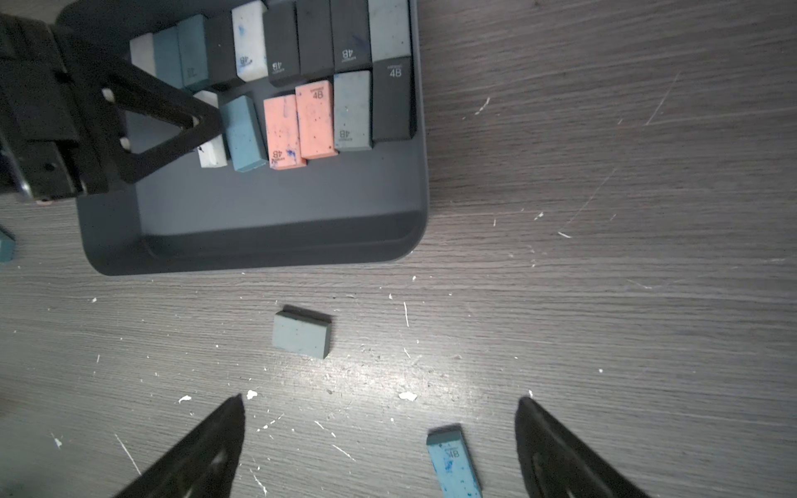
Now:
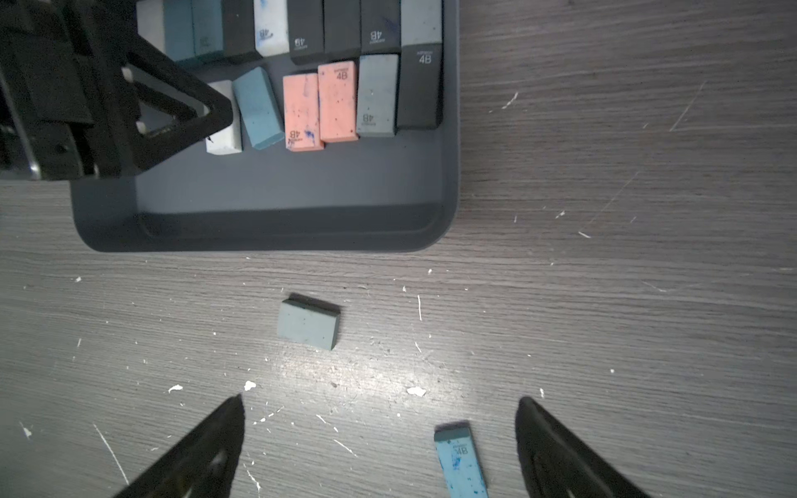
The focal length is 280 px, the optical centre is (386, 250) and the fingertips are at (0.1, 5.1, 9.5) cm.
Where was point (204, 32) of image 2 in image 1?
[191, 63]
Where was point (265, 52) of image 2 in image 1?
[246, 77]
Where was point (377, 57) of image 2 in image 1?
[350, 74]
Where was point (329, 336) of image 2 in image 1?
[320, 345]
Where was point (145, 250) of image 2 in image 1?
[149, 271]
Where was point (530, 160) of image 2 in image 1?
[506, 163]
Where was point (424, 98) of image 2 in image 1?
[397, 111]
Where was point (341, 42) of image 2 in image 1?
[315, 62]
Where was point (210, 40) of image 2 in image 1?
[196, 71]
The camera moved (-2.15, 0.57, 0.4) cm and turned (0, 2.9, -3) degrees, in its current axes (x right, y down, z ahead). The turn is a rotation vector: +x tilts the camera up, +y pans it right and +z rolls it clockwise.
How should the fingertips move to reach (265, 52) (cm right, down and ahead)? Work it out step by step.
In image 1: (246, 77)
Lens distortion: small
Corrected for the turn = (246, 77) rotated by (0, -2.9, 3) degrees = (237, 65)
Disparity in x = 237 - 265 = -28 px
Pixels from centre = 237 - 386 = -149 px
Depth = (focal length * move right - pixels from centre * move ahead) / disparity = (280 * (-2.15) - (-149) * 0.4) / (-28) = (-602 - (-59.6)) / (-28) = -542.4 / (-28) = 19.4 cm
Right of the camera ~ -8.3 cm
Down from the camera ~ -12.9 cm
From the fingertips = (right, down, depth) - fingertips = (-8.3, -12.9, 19.4) - (0.1, 5.1, 9.5) = (-8.4, -18.0, 9.9) cm
If I closed now, would that point be between the fingertips? no
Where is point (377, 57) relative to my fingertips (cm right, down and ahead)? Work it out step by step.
In image 1: (350, 74)
Lens distortion: small
Corrected for the turn = (350, 74) rotated by (0, -2.9, 3) degrees = (345, 71)
Disparity in x = 345 - 377 = -32 px
Pixels from centre = 345 - 386 = -41 px
Depth = (focal length * move right - pixels from centre * move ahead) / disparity = (280 * (-2.15) - (-41) * 0.4) / (-32) = (-602 - (-16.4)) / (-32) = -585.6 / (-32) = 18.3 cm
Right of the camera ~ -0.5 cm
Down from the camera ~ -11.8 cm
From the fingertips = (right, down, depth) - fingertips = (-0.5, -11.8, 18.3) - (0.1, 5.1, 9.5) = (-0.6, -16.9, 8.8) cm
If I closed now, would that point be between the fingertips? no
